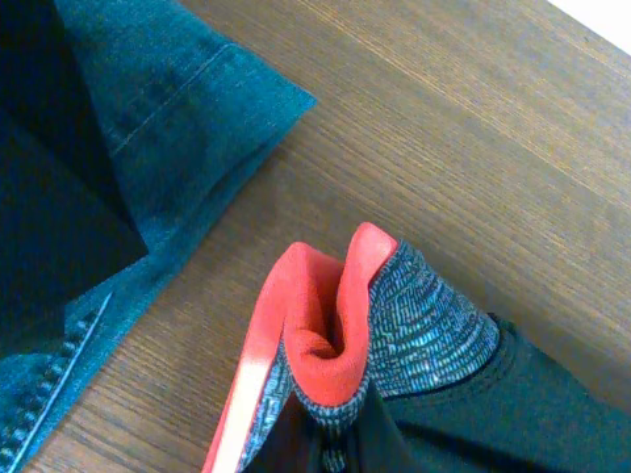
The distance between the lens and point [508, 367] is 0.203 m.
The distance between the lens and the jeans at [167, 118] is 0.196 m.
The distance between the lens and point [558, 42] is 0.317 m.
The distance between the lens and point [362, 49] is 0.276 m.
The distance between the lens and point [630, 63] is 0.329 m.
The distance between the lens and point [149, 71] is 0.191 m.
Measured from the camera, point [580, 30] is 0.327 m away.
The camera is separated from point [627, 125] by 0.308 m.
